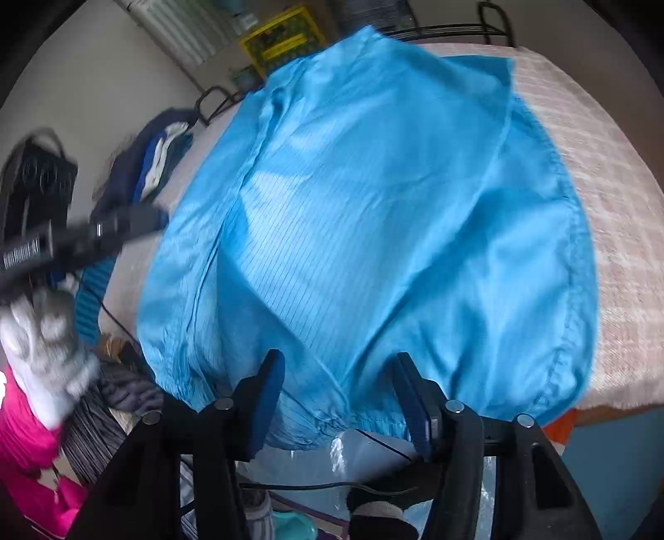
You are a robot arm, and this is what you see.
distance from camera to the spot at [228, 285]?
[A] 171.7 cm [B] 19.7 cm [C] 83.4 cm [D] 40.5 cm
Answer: B
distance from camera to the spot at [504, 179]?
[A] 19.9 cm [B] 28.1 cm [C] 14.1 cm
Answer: C
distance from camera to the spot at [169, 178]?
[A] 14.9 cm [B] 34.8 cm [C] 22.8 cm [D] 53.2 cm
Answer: D
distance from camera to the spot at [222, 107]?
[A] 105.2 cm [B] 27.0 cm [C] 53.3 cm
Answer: A
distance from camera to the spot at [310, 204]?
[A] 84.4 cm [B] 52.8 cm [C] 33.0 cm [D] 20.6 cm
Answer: D
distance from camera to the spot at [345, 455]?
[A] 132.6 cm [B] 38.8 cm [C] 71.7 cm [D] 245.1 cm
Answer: B
